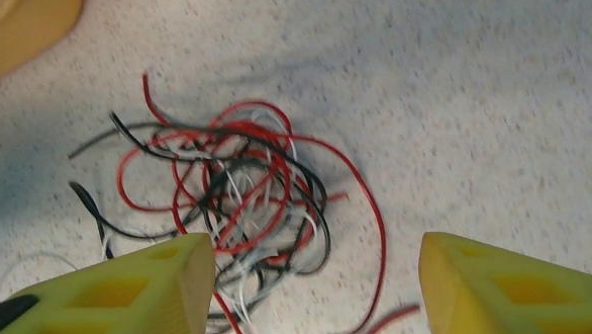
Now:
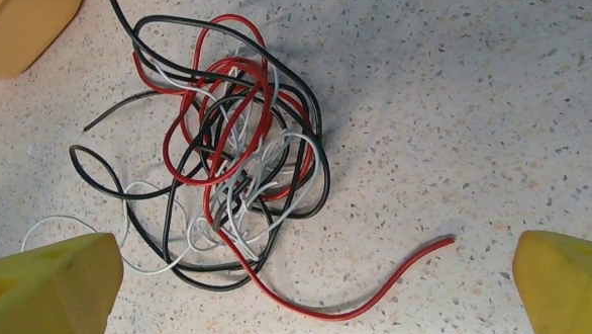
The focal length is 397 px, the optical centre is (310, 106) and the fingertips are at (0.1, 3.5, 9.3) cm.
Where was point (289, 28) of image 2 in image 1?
[299, 103]
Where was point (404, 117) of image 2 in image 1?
[396, 204]
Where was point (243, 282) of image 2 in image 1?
[225, 332]
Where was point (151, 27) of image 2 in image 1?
[153, 68]
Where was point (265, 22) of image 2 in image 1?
[276, 92]
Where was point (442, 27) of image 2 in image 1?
[437, 133]
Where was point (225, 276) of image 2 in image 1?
[209, 326]
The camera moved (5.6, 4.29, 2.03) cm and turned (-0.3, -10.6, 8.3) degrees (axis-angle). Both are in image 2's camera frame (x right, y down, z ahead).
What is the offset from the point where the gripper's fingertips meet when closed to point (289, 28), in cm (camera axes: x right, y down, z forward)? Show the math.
Match in image 1: (299, 103)
Lens distortion: small
Corrected for the turn = (299, 103) rotated by (0.3, 10.6, -8.3) degrees = (372, 97)
Parallax in x = 372 − 289 = 83 px
Pixels from centre = 372 − 310 = 62 px
Depth = (focal length × move right − pixels from centre × move ahead) / parallax = (397 × 5.6 − 62 × 2.03) / 83 = (2223.2 − 125.86) / 83 = 2097.34 / 83 = 25.3 cm
Right of the camera = (x − centre x) × depth / focal length = (289 − 310) × 25.3 / 397 = -1.3 cm
Down from the camera = (y − centre y) × depth / focal length = (28 − 106) × 25.3 / 397 = -5.0 cm
From the fingertips = (right, down, depth) − fingertips = (-1.3, -5.0, 25.3) − (0.1, 3.5, 9.3) = (-1.4, -8.5, 16.0) cm
Between the fingers? no
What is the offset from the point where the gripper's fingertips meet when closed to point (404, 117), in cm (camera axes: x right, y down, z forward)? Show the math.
Match in image 1: (396, 204)
Lens distortion: small
Corrected for the turn = (396, 204) rotated by (0.3, 10.6, -8.3) degrees = (491, 188)
Parallax in x = 491 − 404 = 87 px
Pixels from centre = 491 − 310 = 181 px
Depth = (focal length × move right − pixels from centre × move ahead) / parallax = (397 × 5.6 − 181 × 2.03) / 87 = (2223.2 − 367.43) / 87 = 1855.77 / 87 = 21.3 cm
Right of the camera = (x − centre x) × depth / focal length = (404 − 310) × 21.3 / 397 = 5.0 cm
Down from the camera = (y − centre y) × depth / focal length = (117 − 106) × 21.3 / 397 = 0.6 cm
From the fingertips = (right, down, depth) − fingertips = (5.0, 0.6, 21.3) − (0.1, 3.5, 9.3) = (4.9, -2.9, 12.0) cm
Between the fingers? no
